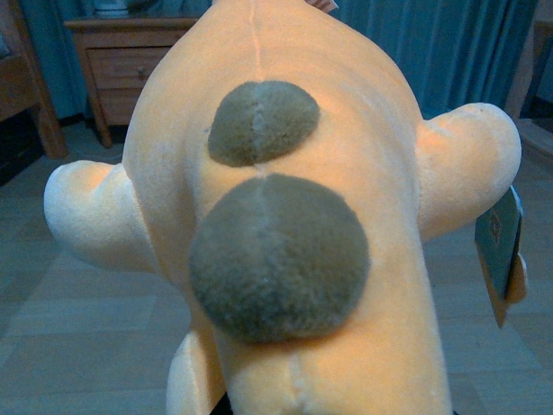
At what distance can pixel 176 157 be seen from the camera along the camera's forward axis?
9.7 cm

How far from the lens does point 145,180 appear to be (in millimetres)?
110

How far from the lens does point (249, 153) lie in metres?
0.063

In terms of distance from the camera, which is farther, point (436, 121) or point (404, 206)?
point (436, 121)

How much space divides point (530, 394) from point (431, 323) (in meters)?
0.775

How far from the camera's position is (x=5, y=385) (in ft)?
2.145

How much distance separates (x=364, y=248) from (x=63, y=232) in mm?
108

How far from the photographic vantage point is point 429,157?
117 millimetres

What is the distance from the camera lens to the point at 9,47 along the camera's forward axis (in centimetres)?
131.7

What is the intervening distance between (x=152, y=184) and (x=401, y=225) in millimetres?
73

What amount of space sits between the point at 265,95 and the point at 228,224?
2.5cm

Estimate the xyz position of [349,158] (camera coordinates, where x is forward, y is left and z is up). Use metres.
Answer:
(0.066, -0.013, 0.009)

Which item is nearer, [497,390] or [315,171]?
[315,171]

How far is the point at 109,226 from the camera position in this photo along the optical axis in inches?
4.61

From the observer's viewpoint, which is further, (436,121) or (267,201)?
(436,121)

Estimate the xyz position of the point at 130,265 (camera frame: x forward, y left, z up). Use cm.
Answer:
(12.6, 5.1, -2.0)

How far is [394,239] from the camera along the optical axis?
6.4cm

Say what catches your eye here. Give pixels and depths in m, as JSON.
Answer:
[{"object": "orange-yellow plush animal", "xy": [288, 195], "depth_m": 0.059}]
